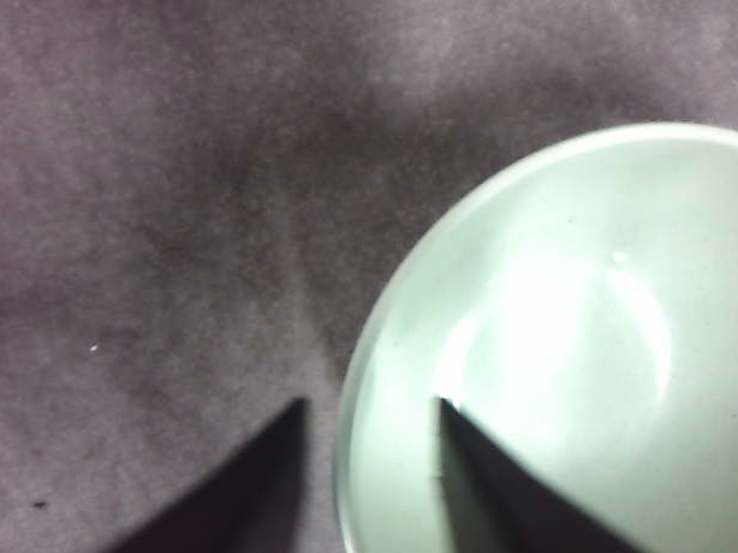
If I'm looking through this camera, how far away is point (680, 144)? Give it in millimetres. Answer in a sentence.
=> Along the camera's viewing axis, point (680, 144) is 112 mm out.
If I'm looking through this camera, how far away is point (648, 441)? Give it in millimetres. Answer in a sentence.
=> Along the camera's viewing axis, point (648, 441) is 159 mm out.
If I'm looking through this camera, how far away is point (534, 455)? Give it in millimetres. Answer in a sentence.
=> Along the camera's viewing axis, point (534, 455) is 162 mm out.
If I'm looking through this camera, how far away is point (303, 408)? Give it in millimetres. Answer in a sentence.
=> Along the camera's viewing axis, point (303, 408) is 114 mm out.
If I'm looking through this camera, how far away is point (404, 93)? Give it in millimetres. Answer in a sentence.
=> Along the camera's viewing axis, point (404, 93) is 158 mm out.
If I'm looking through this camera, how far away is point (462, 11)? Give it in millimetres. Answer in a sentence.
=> Along the camera's viewing axis, point (462, 11) is 158 mm out.
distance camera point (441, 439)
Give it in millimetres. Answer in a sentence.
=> From the lens, point (441, 439) is about 104 mm away.
